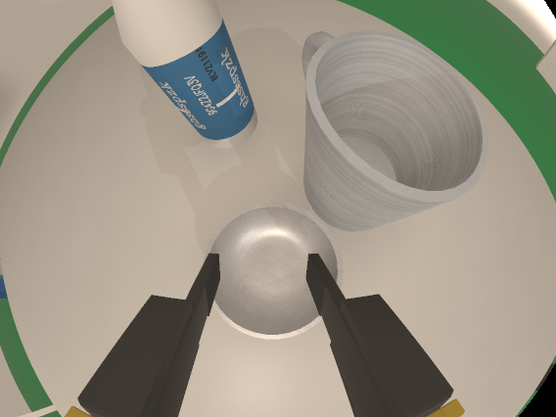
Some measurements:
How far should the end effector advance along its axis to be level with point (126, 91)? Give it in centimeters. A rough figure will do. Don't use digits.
twelve centimetres
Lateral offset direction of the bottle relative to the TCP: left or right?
left
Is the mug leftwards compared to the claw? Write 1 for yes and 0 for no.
0
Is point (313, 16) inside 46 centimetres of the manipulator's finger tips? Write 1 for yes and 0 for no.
1
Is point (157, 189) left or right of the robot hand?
left
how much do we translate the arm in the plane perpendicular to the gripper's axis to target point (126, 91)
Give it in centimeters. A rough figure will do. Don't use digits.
left sixteen centimetres, up fifteen centimetres
